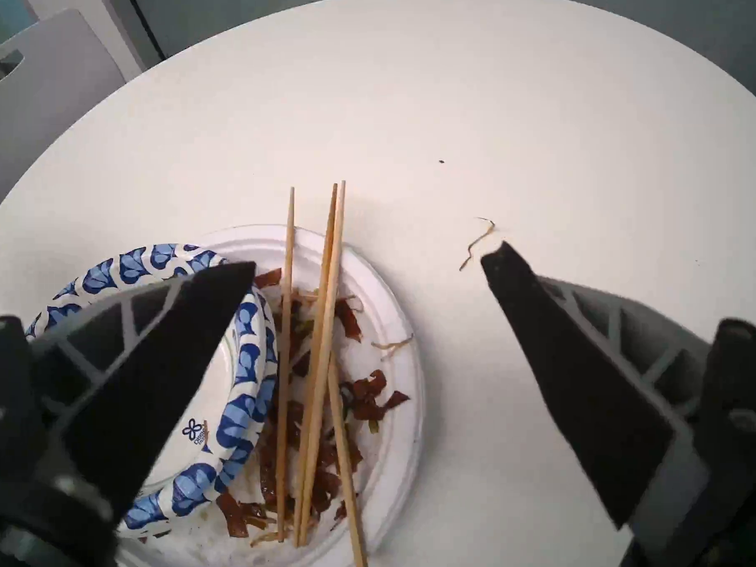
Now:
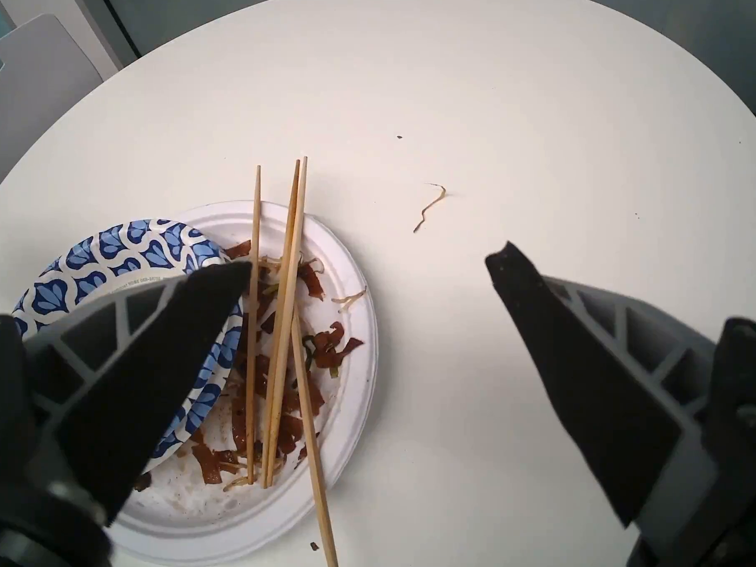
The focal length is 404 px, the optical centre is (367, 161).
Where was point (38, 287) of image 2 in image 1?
[52, 312]
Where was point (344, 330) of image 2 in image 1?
[386, 380]
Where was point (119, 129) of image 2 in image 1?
[142, 137]
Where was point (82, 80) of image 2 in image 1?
[104, 80]
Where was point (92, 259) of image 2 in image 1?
[111, 283]
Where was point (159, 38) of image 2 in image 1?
[185, 40]
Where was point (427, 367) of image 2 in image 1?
[475, 425]
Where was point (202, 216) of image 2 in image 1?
[228, 240]
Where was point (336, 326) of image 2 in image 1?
[377, 374]
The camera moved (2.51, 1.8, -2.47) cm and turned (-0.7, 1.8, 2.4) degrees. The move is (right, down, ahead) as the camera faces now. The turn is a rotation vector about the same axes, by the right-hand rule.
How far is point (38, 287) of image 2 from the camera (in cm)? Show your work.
In image 1: (52, 312)
Lens distortion: too large to triangulate
Depth by eye ~ 27.2 cm
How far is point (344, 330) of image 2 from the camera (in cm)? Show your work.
In image 1: (386, 380)
Lens distortion: too large to triangulate
Depth by eye ~ 26.4 cm
